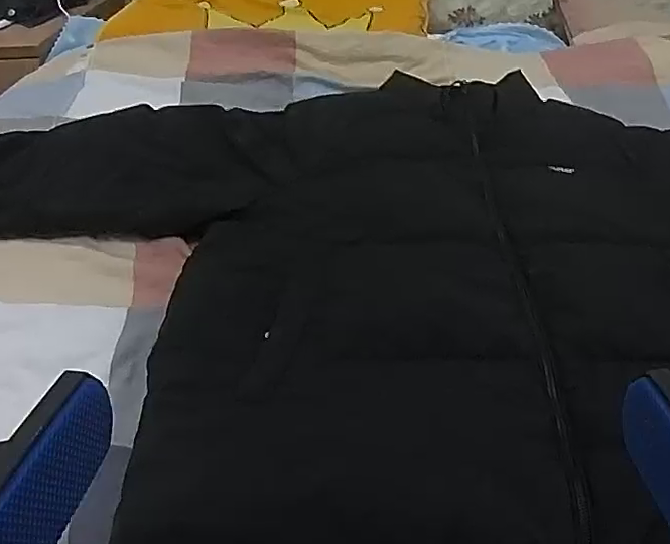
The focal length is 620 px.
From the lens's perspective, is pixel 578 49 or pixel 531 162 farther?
pixel 578 49

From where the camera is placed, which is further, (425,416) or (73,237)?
(73,237)

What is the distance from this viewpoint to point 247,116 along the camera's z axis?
28.40 inches

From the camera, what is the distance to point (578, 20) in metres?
1.080

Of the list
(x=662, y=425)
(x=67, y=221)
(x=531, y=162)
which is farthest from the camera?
(x=531, y=162)

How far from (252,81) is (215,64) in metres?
0.079

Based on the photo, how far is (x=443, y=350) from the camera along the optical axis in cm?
44.9

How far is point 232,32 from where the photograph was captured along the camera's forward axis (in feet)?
3.224

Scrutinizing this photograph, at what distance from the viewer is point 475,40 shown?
110.4 cm

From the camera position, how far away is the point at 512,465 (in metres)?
0.366

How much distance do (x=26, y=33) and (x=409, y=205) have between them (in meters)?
0.998

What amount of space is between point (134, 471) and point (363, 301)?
0.740 ft

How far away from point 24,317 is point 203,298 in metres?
0.187

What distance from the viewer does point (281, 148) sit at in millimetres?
700

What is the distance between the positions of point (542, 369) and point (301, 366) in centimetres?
17.5

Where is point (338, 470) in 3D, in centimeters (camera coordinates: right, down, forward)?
(0.1, 12.2, 36.7)

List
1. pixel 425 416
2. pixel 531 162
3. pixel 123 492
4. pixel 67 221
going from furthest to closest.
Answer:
pixel 531 162, pixel 67 221, pixel 425 416, pixel 123 492

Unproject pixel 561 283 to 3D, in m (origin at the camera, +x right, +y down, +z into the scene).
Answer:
(0.196, 0.013, 0.515)

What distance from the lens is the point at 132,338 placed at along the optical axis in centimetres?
52.0

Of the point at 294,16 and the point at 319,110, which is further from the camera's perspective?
the point at 294,16

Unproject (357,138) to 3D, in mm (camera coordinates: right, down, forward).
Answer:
(26, -157, 720)

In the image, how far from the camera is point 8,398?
0.460m

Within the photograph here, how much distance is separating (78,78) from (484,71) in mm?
689
